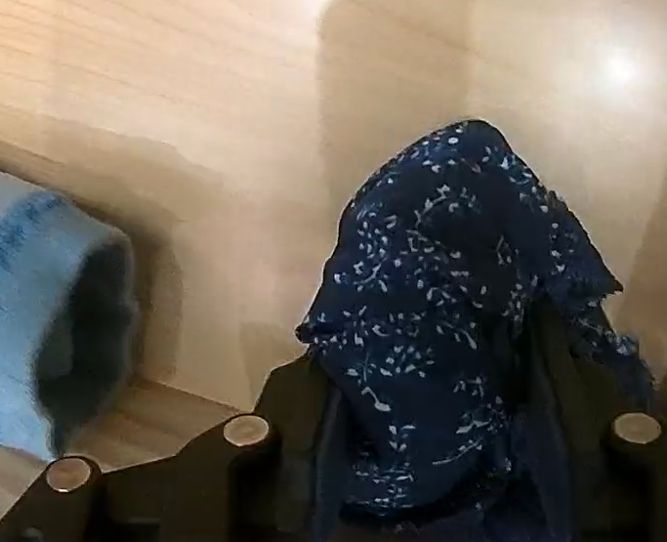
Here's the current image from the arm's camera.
What is the depth value of the point at (555, 203)?
[a] 18 cm
[b] 11 cm
[c] 31 cm
Answer:
b
Next: the point at (425, 225) or the point at (192, 4), which is closer to the camera?
[a] the point at (192, 4)
[b] the point at (425, 225)
Answer:
b
Measure the point at (192, 4) to the point at (419, 464), straight line.
[a] 20 cm
[b] 11 cm
[c] 3 cm
[d] 6 cm
Answer:
b
What's the length of the vector from the point at (635, 198) to the point at (319, 192)?
[a] 2 cm
[b] 4 cm
[c] 8 cm
[d] 1 cm
Answer:
c
Is the point at (419, 464) or the point at (319, 192) the nearer one?
[a] the point at (419, 464)
[b] the point at (319, 192)
Answer:
a
The point at (635, 198) closer than 30 cm to the lens?
[a] Yes
[b] No
Answer:
a
How far is the point at (301, 372) from where the picture was taken?
[a] 10 cm
[b] 20 cm
Answer:
a
